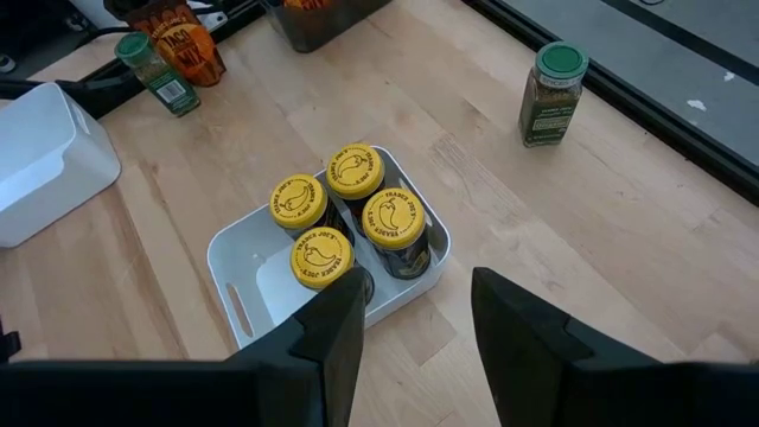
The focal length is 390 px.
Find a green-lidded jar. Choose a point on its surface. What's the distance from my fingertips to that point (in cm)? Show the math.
Where the fingertips would meet: at (419, 282), depth ≈ 10.9 cm
Green-lidded jar: at (157, 72), depth ≈ 48.0 cm
Ahead = object depth − fingertip depth = 48.0 − 10.9 = 37.1 cm
Right of the fingertips ≈ -29.3 cm
Down from the fingertips ≈ -19.9 cm
Distance = √(ahead² + right² + down²) = √(37.1² + (-29.3)² + (-19.9)²) = 51.3 cm
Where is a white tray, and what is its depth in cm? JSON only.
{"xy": [262, 292], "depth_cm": 40.9}
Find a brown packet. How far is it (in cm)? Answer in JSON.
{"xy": [164, 18], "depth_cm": 48.3}
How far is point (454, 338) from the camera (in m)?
0.360
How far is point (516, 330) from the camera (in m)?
0.076
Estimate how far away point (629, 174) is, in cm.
39.6
